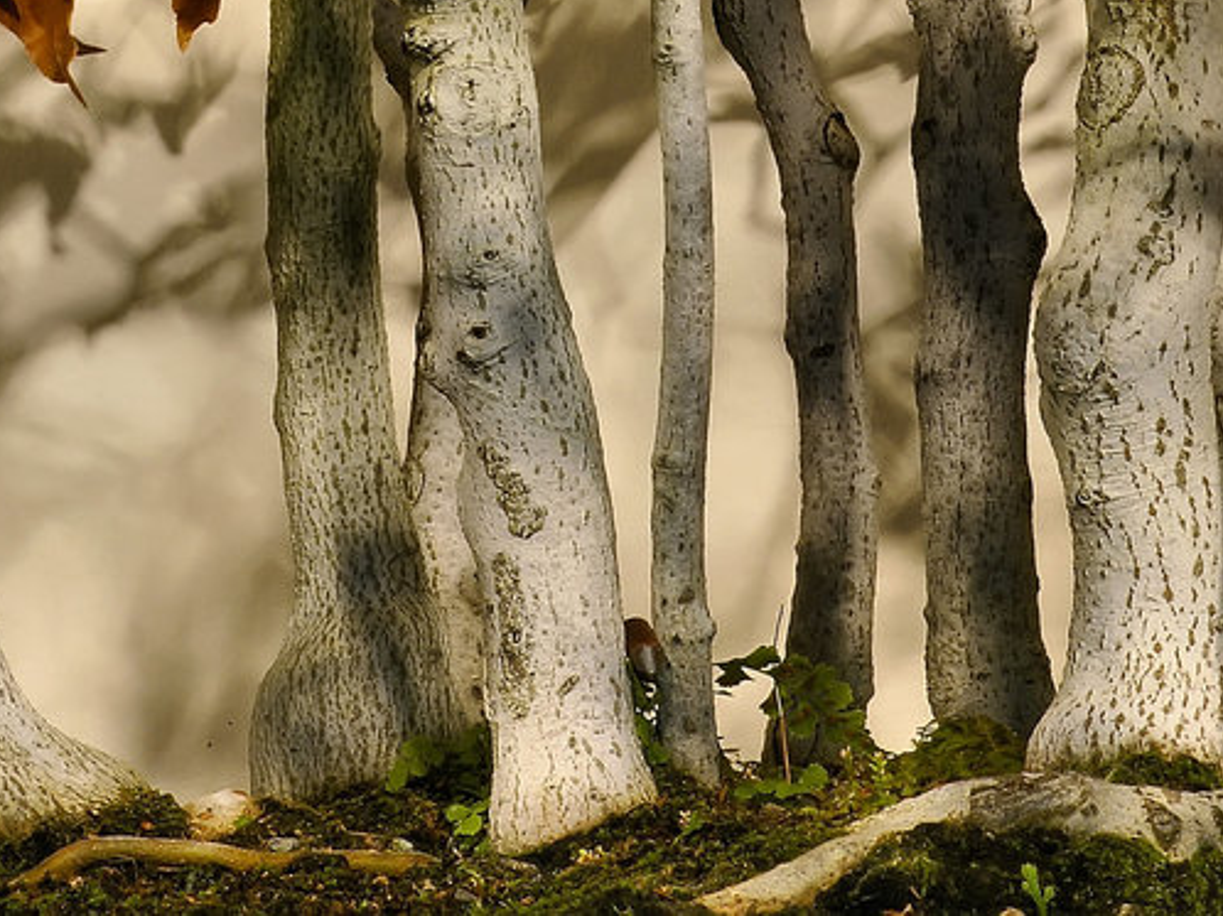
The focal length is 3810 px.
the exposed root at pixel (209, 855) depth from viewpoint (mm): 558
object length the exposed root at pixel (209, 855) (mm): 62
